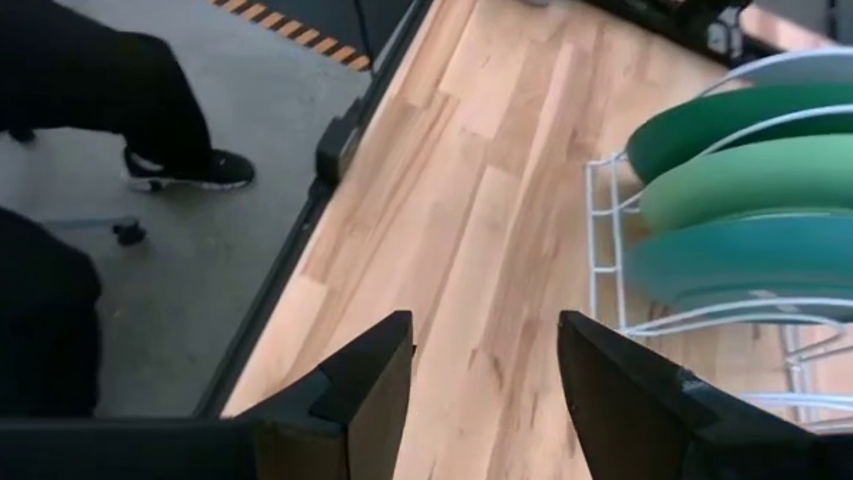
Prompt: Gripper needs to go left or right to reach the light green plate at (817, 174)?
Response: right

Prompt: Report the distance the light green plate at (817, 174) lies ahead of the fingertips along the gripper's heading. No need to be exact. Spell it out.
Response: nine inches

